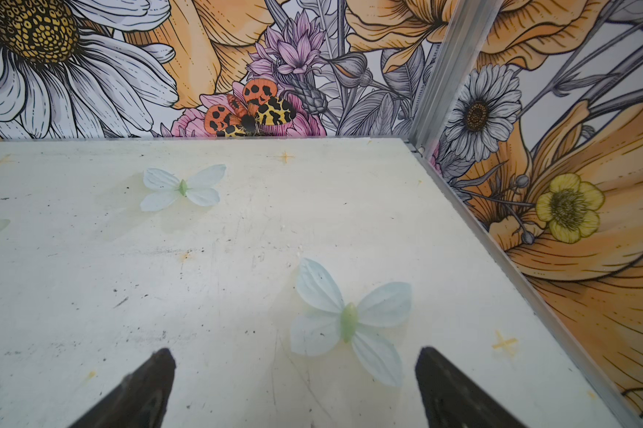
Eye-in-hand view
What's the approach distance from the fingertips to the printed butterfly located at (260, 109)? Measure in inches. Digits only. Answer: 14.9
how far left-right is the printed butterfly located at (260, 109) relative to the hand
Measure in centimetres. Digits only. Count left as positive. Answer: 5.5
